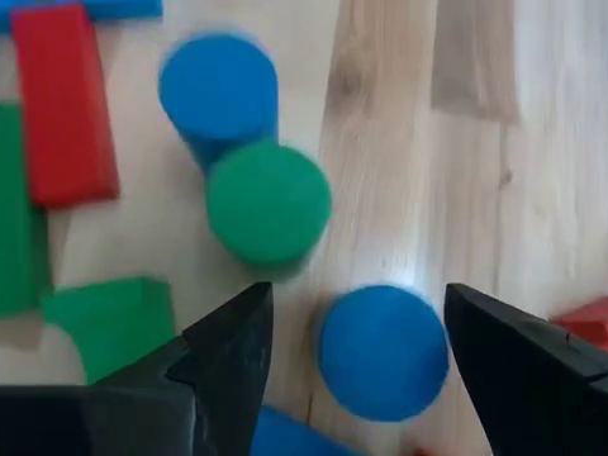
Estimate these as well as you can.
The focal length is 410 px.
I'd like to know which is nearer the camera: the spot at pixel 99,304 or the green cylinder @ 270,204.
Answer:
The closer one is the green cylinder @ 270,204.
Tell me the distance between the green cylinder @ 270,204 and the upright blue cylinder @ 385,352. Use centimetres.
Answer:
Around 4 centimetres, point to point.
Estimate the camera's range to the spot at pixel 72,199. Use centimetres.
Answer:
It's about 15 centimetres away.
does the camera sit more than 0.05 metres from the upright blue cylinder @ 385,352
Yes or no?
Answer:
Yes
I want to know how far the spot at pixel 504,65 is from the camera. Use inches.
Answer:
Around 7 inches.
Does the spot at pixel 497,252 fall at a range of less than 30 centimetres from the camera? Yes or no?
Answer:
Yes
